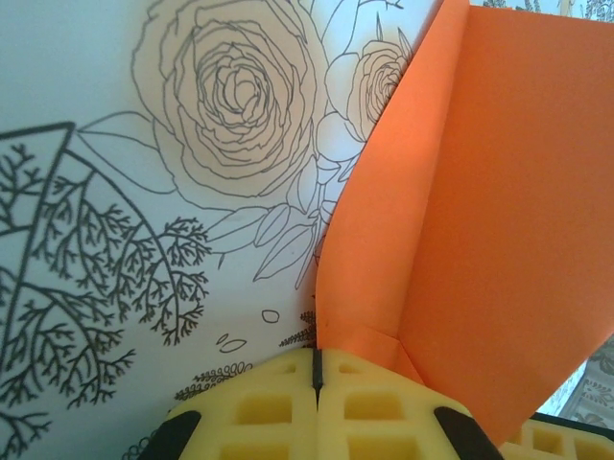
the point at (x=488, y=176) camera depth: 100 mm
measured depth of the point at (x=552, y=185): 89 mm
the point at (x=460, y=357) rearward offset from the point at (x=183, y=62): 47 mm
